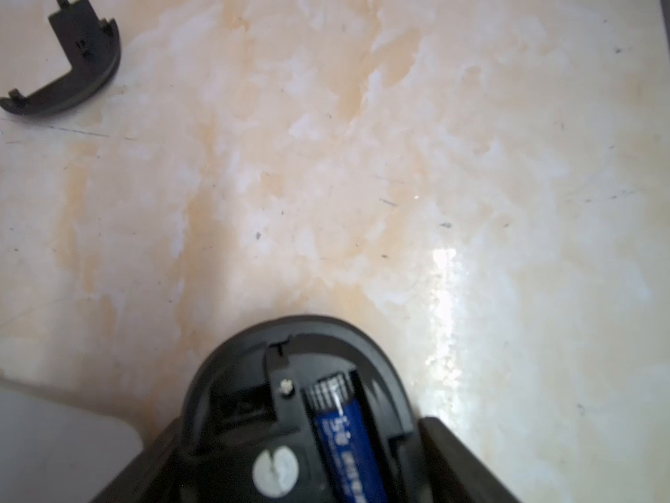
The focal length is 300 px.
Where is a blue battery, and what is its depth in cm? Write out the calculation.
Location: (346, 445)
Opposite edges: (328, 466), (373, 452)
Apparent span = sqrt((373 - 328)**2 + (466 - 452)**2) = 47 px
Real span ~ 1.1 cm
Distance from the camera = focal length * real span / apparent span = 300 * 1.1 / 47 = 7.0 cm
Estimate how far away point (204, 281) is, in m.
0.108
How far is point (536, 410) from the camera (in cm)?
9.6
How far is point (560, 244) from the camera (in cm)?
10.5
